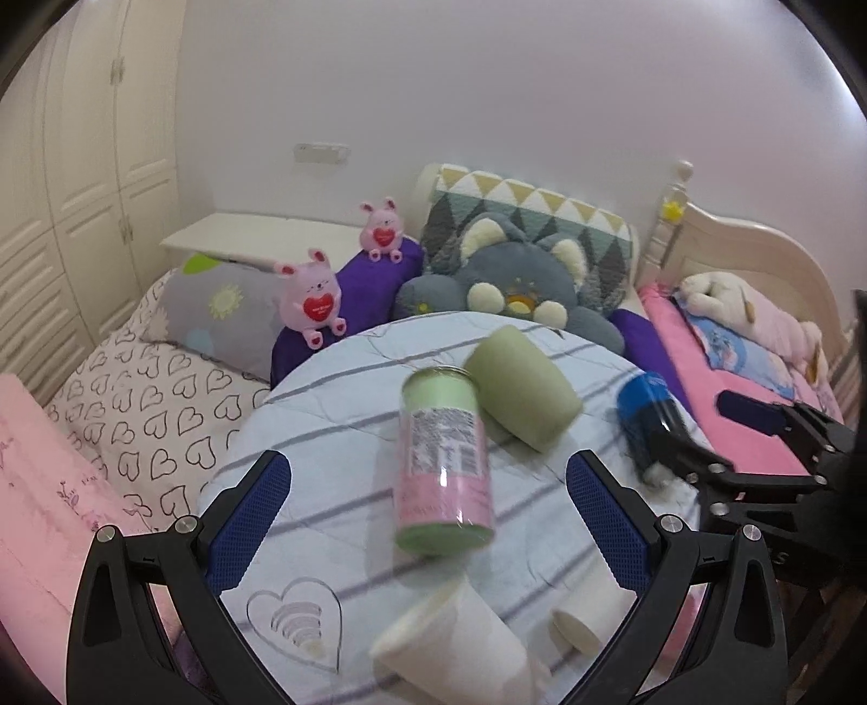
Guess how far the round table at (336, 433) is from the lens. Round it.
0.27 metres.
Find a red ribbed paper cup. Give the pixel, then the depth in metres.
Not found.
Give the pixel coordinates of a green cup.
(519, 393)
